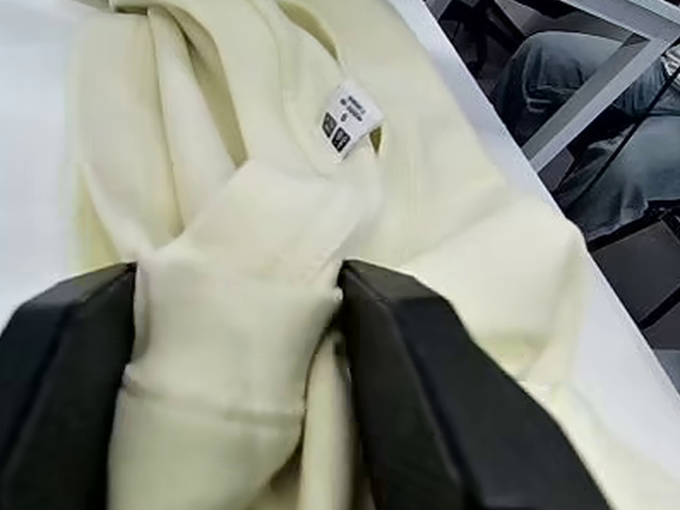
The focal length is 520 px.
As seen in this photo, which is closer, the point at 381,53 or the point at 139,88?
the point at 139,88

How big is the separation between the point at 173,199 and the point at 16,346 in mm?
61

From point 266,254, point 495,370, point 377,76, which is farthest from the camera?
point 377,76

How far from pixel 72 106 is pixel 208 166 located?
52 mm

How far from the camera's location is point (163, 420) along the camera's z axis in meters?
0.07

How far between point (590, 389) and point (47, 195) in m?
0.16

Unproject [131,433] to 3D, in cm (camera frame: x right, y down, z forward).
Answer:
(-2.9, 2.5, 6.8)

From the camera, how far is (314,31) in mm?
192

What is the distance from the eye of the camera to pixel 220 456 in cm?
6.8

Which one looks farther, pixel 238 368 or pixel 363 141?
pixel 363 141

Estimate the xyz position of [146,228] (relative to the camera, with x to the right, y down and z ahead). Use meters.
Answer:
(-0.041, -0.006, 0.105)

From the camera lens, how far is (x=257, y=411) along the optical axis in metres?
0.07

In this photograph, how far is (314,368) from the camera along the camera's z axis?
0.270ft

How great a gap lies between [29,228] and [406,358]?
0.283 ft

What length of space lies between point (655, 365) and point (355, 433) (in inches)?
5.92

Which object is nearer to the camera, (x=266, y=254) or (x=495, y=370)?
(x=495, y=370)

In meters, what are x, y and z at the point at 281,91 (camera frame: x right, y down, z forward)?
(-0.016, -0.045, 0.143)

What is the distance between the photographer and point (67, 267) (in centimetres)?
10.0

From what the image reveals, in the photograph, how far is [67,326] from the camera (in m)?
0.06

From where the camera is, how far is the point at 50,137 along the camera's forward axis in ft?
0.41

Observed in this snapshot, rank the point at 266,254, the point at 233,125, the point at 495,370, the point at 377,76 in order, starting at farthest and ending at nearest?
the point at 377,76 > the point at 233,125 > the point at 266,254 > the point at 495,370

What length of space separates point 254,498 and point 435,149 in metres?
0.13

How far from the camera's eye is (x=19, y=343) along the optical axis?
0.06m
